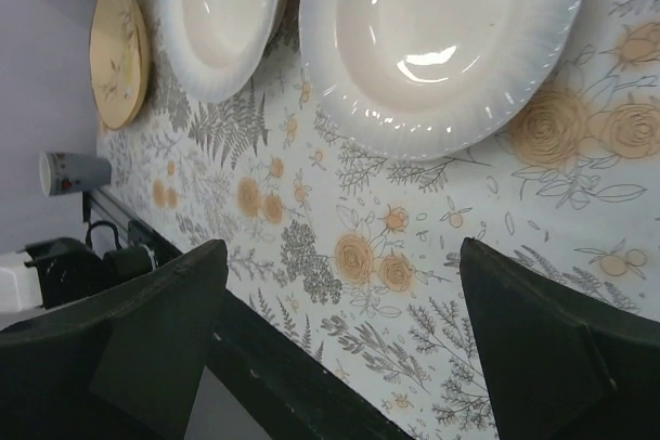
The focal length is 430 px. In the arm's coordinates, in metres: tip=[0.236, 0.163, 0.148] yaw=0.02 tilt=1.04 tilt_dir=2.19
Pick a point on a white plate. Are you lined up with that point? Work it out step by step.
White plate: pixel (435, 28)
Going straight down, the gripper lands at: (507, 212)
Error right in the image ≈ -0.042 m
Error up in the image ≈ 0.110 m
Image right, in the arm's axes = (cos(yaw), sin(yaw)) = (cos(0.02), sin(0.02)) = (1.000, 0.020)
Image up, in the arm's axes = (-sin(yaw), cos(yaw)) = (-0.020, 1.000)
Move = error right * image right + error up * image up = -0.042 * (1.000, 0.020) + 0.110 * (-0.020, 1.000) = (-0.044, 0.109) m
Target = tip + move = (0.236, 0.163) + (-0.044, 0.109) = (0.192, 0.272) m
Distance to move = sqrt((-0.044)^2 + 0.109^2) = 0.118 m
Lined up (within 0.02 m)? 0.118 >= 0.02, so no
